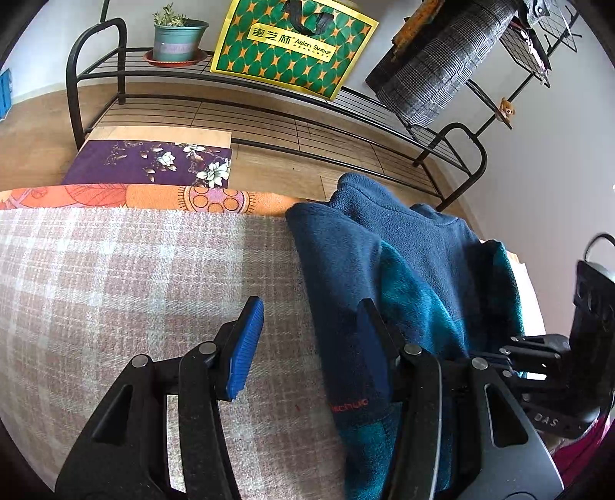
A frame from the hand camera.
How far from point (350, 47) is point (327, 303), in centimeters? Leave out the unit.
59.1
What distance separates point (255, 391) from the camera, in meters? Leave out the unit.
0.112
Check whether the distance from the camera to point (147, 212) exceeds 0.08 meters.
yes
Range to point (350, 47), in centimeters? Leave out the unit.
41.0
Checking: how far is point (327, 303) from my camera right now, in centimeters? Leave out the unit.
13.2
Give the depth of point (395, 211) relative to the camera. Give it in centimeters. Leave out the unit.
21.1
